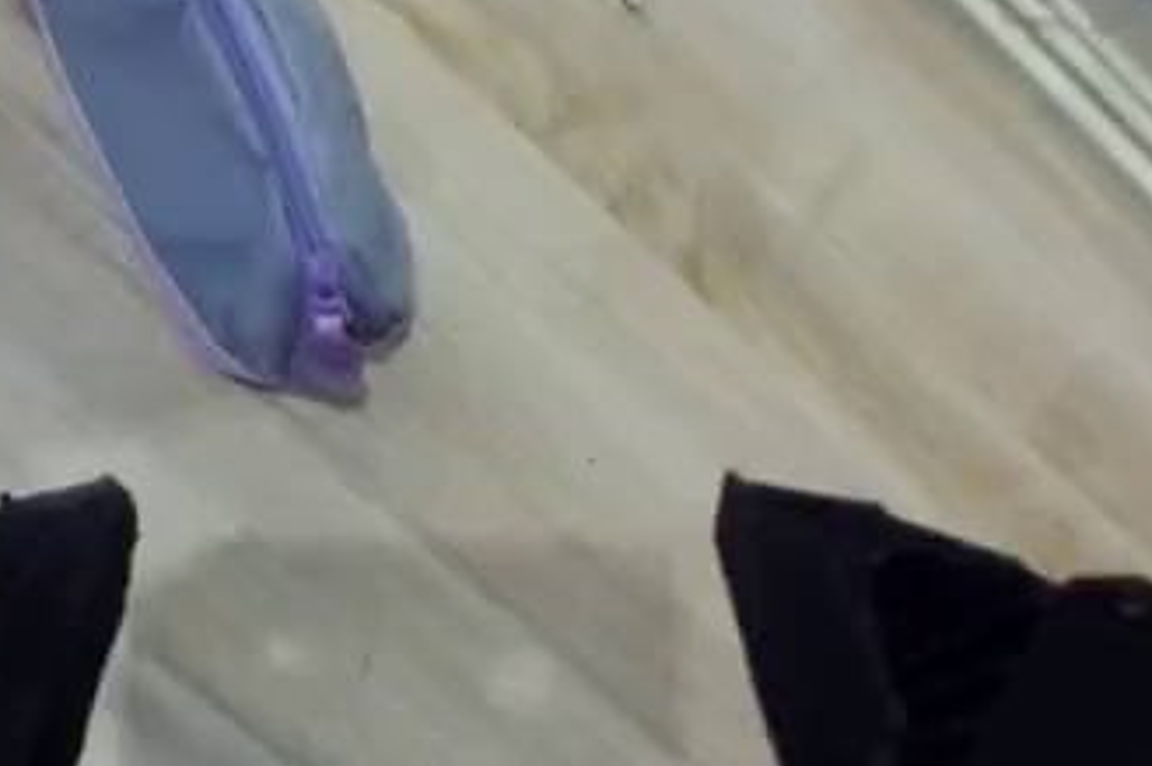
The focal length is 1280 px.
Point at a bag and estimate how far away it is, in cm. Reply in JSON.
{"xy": [187, 36], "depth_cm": 35.6}
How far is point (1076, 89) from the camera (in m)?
0.49
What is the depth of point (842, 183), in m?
0.48
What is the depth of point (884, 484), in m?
0.48
